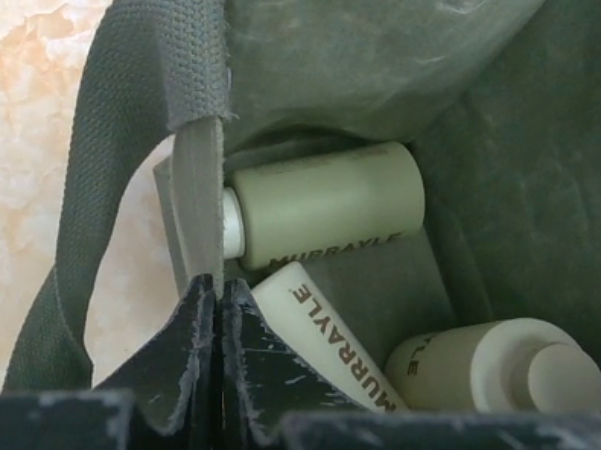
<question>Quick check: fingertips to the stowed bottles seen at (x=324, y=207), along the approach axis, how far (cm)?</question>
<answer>16.8</answer>
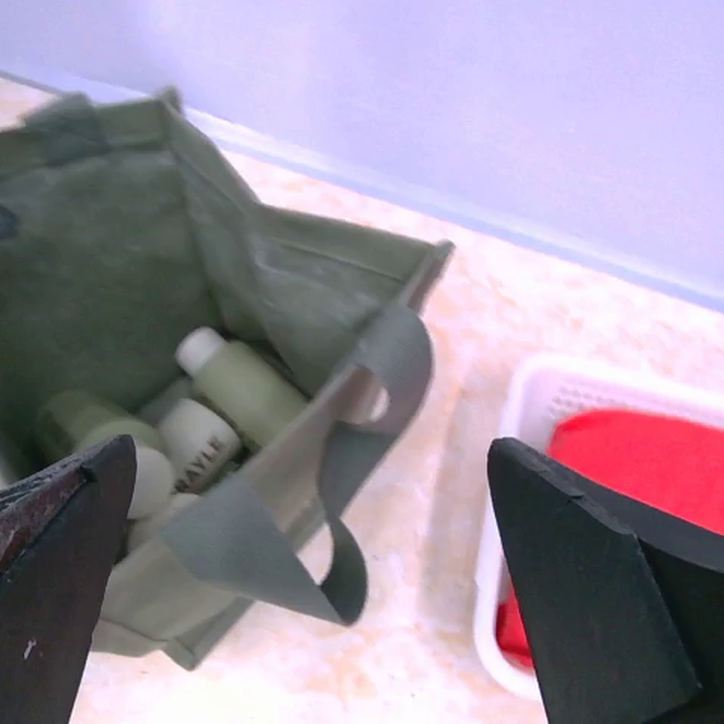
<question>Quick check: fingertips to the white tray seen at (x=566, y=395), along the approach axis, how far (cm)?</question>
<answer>23.1</answer>
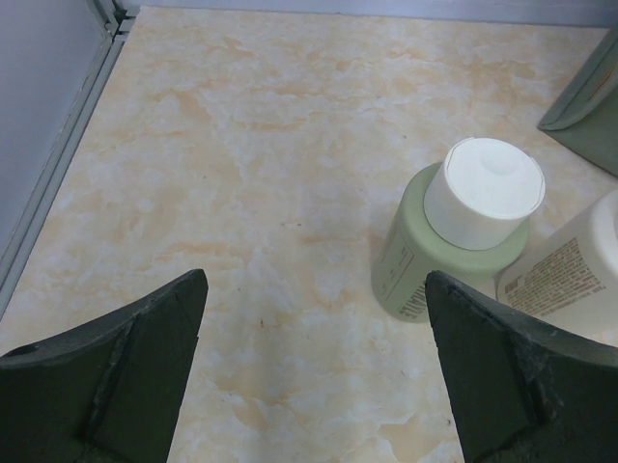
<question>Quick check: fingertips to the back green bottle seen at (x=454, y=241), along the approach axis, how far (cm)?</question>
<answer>3.8</answer>
